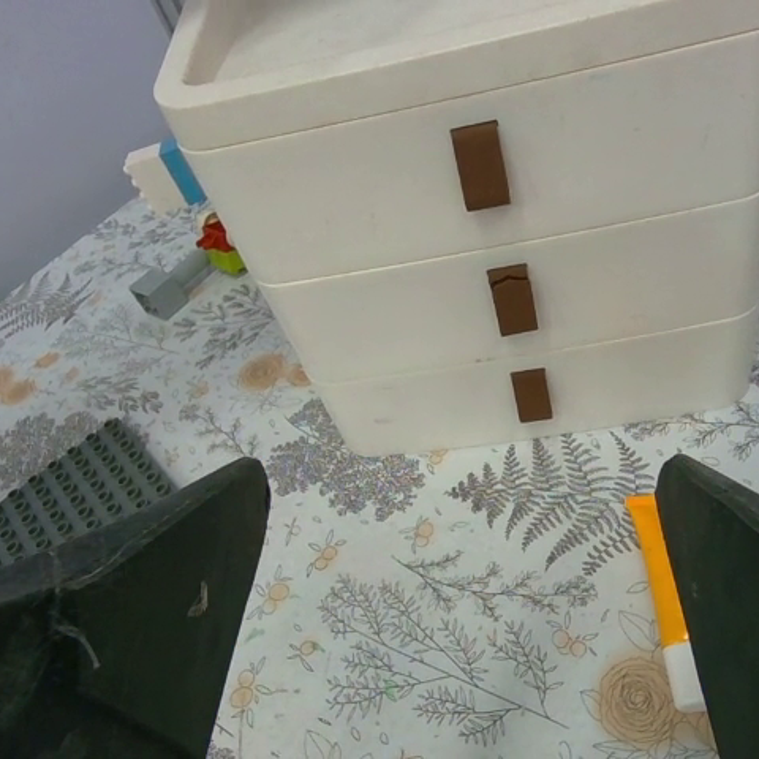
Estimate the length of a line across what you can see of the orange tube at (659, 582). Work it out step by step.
Real span ≈ 11.7 cm
Edge pixels: (639, 495), (690, 712)
Span in the image = √((690 − 639)² + (712 − 495)²) = 223 px
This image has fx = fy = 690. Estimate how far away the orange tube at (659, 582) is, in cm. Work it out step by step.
Distance from the camera = focal length × real span ÷ span in the image = 690 × 11.7 ÷ 223 = 36.2 cm
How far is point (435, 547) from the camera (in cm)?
40.5
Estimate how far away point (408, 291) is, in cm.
35.2
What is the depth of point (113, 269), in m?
0.706
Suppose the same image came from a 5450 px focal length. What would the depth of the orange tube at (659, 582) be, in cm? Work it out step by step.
Distance from the camera = focal length × real span ÷ span in the image = 5450 × 11.7 ÷ 223 = 285.9 cm
